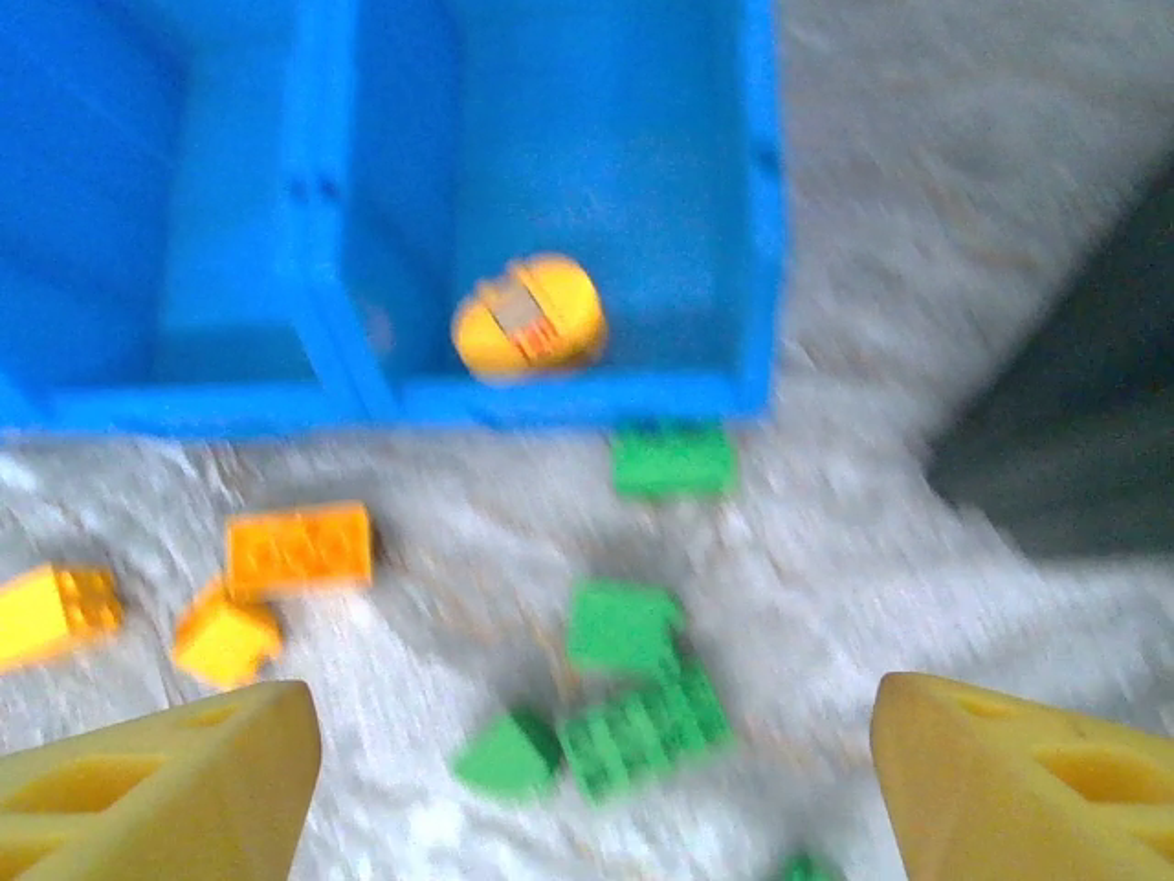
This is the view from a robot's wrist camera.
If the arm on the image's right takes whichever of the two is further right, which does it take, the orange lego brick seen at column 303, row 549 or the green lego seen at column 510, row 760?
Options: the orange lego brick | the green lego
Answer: the green lego
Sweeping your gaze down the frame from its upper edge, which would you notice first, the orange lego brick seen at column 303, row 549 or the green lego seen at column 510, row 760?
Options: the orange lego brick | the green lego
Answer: the orange lego brick
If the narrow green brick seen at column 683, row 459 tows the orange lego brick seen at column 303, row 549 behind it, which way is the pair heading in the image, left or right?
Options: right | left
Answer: right
